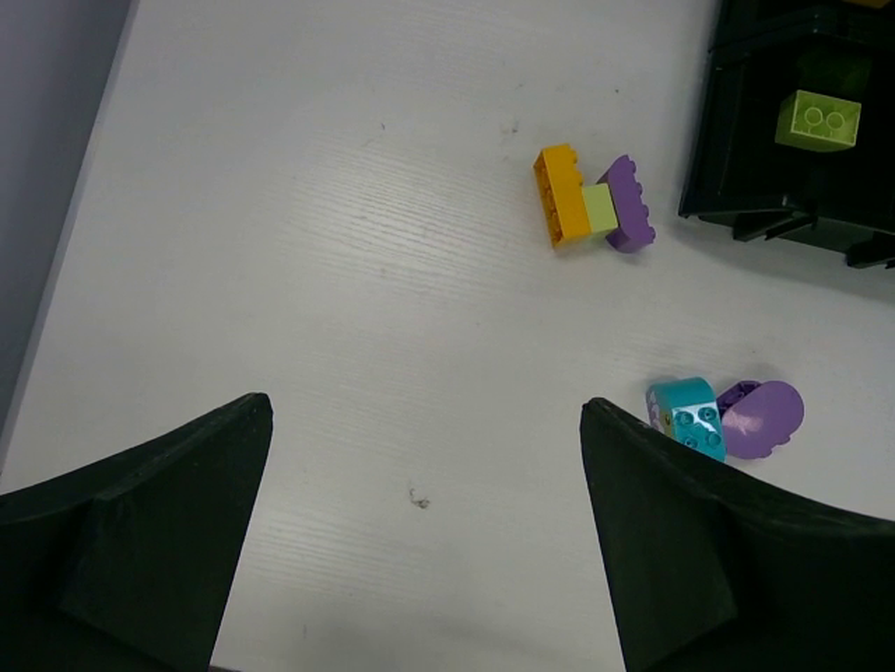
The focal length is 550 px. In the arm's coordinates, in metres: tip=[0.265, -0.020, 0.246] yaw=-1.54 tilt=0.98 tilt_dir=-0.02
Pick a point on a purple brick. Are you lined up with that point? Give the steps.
Purple brick: pixel (635, 234)
Spot straight below the gripper: (411, 402)
Offset right in the picture ≈ 0.148 m
Offset up in the picture ≈ 0.113 m
Picture right, in the arm's axes = (cos(yaw), sin(yaw)) = (cos(-1.54), sin(-1.54)) = (0.031, -1.000)
Picture up, in the arm's axes = (-sin(yaw), cos(yaw)) = (1.000, 0.031)
Move = offset right × picture right + offset up × picture up = 0.148 × (0.031, -1.000) + 0.113 × (1.000, 0.031) = (0.118, -0.144) m
New position = tip + move = (0.265, -0.020) + (0.118, -0.144) = (0.383, -0.164) m
Length of the move = √(0.118² + (-0.144)²) = 0.186 m
Lined up (within 0.02 m)? 0.186 ≥ 0.02, so no
